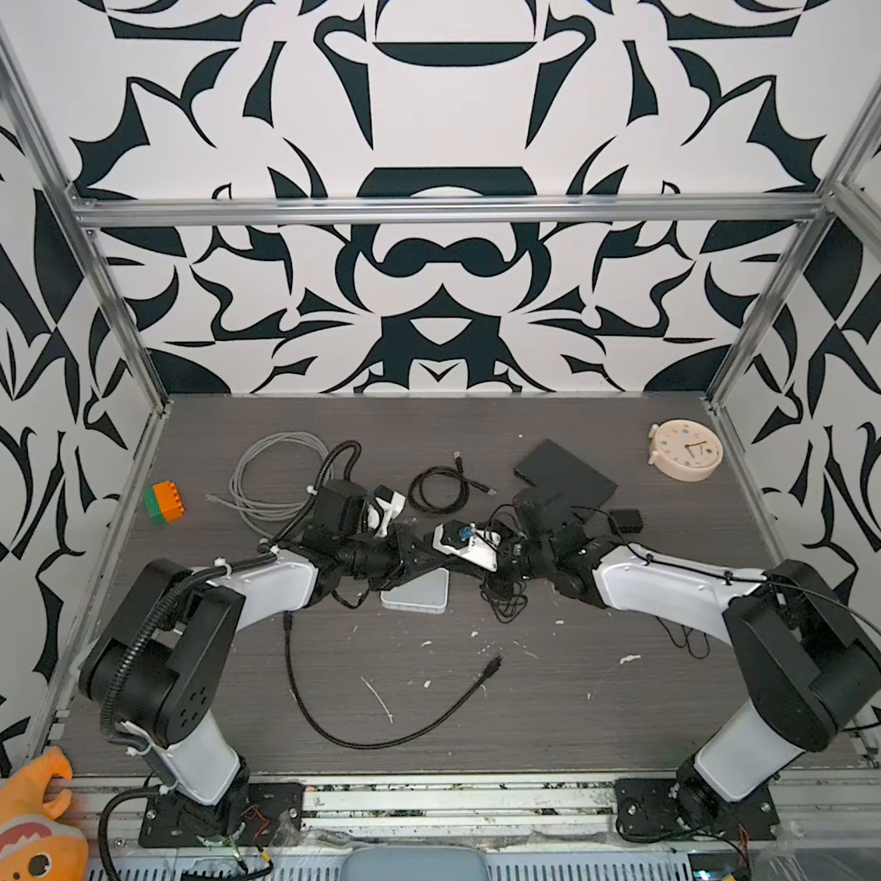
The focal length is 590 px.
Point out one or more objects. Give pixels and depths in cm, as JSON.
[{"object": "long black cable", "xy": [288, 614], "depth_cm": 92.3}, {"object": "orange green toy block", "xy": [163, 501], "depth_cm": 105.2}, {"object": "small black coiled cable", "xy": [443, 489], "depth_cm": 109.6}, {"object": "orange plush fish toy", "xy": [26, 872], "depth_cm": 63.3}]
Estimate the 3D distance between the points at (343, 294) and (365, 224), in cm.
14.4
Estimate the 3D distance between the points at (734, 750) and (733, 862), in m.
0.258
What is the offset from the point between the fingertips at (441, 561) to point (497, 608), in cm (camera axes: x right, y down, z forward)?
9.1, 8.4, 4.7
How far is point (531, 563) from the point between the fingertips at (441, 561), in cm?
16.4
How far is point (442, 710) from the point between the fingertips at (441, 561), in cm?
21.0
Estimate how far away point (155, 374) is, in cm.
123.4
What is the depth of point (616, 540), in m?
0.695
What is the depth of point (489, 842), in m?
0.737
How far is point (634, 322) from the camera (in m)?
1.161
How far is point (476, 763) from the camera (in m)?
0.798
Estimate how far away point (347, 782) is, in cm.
78.5
